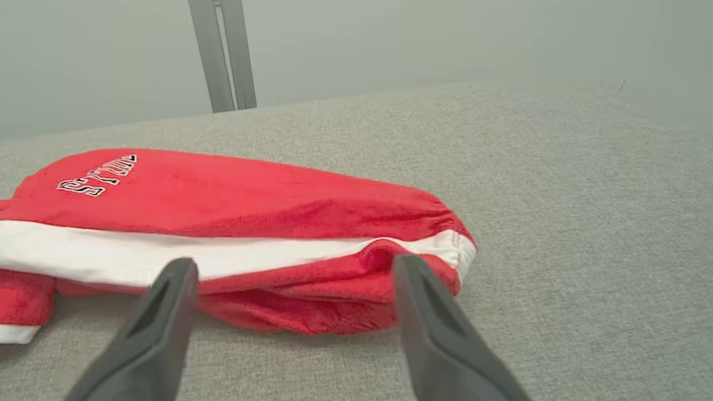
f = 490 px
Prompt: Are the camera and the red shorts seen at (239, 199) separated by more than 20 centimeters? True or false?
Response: True.

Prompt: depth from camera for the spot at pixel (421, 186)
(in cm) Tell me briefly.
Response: About 34.8 centimeters from the camera.

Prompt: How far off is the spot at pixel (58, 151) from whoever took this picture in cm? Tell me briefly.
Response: 41.9 centimeters or so.

